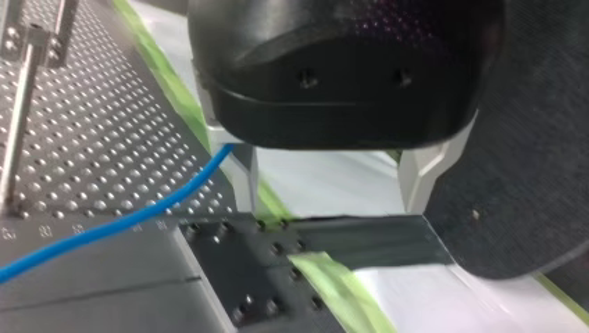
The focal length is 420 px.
> Estimate depth: point (65, 108).
[a] 39.8 centimetres [b] 78.4 centimetres
[a]
> Give the depth of point (436, 293) relative to the camera.
[a] 44.6 centimetres [b] 14.8 centimetres [c] 21.4 centimetres [d] 30.9 centimetres
[a]
> Which is the closer of the two, point (84, 224) or point (575, 149)?
[a] point (84, 224) [b] point (575, 149)
[a]
> Determine the distance from point (436, 293) to point (84, 224).
[a] 8.0 centimetres [b] 16.5 centimetres [c] 34.3 centimetres
[c]
> Measured from the camera, is point (295, 267) farther than point (514, 167)?
[a] No [b] Yes
[a]
> Need depth of point (154, 108) from the camera.
[a] 68.9 centimetres [b] 48.2 centimetres
[b]
